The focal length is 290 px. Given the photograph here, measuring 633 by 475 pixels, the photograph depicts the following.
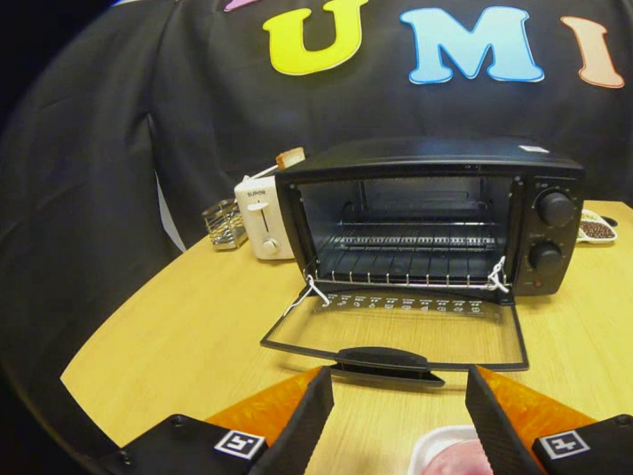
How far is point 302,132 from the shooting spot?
75.4 centimetres

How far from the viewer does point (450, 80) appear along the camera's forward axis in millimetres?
562

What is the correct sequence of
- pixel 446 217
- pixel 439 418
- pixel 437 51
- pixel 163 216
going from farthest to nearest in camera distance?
pixel 163 216
pixel 437 51
pixel 446 217
pixel 439 418

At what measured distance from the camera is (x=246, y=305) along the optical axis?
41.9cm

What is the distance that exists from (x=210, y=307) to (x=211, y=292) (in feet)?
0.16

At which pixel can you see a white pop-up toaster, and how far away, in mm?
(263, 217), 473 mm

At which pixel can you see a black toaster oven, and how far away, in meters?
(434,212), 0.478 meters

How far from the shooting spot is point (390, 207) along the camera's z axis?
51.4 cm

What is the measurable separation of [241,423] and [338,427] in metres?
0.16

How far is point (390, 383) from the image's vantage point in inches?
9.12

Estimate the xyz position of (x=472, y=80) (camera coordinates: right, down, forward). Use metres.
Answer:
(0.336, -0.458, 0.540)

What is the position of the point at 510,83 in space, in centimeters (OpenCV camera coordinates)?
(42.6, -45.7, 50.1)

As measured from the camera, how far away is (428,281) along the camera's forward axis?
12.18 inches

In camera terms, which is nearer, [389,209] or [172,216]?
[389,209]

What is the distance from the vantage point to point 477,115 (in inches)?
22.63

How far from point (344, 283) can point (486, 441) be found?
0.28m

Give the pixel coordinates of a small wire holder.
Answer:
(224, 224)

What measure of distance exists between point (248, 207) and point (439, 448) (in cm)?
45.1

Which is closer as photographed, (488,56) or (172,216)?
(488,56)

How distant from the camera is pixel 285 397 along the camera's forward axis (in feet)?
0.36
